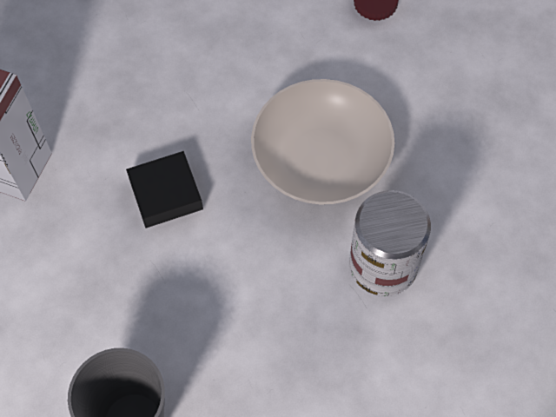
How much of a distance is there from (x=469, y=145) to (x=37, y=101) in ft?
1.645

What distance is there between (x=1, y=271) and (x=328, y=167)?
14.75 inches

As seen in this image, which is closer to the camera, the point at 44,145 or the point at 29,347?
the point at 29,347

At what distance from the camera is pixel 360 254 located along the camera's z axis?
0.977m

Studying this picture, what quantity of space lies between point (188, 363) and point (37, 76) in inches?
15.67

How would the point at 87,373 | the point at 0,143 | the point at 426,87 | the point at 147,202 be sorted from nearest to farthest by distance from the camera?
the point at 87,373, the point at 0,143, the point at 147,202, the point at 426,87

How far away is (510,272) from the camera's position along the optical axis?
1.052 m

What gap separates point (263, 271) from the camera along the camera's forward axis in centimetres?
105.5

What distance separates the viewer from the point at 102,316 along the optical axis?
1035mm

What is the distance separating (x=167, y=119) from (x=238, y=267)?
0.665ft

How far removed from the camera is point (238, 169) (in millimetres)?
1108

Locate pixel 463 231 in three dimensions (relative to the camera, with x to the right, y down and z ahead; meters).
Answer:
(0.202, 0.025, 1.073)

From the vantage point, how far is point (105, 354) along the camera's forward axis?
35.68 inches

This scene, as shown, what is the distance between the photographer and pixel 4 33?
3.907 ft

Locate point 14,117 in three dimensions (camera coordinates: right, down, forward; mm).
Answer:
(-267, -92, 998)

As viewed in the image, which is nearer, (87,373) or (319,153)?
(87,373)

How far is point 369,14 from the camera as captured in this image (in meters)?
1.185
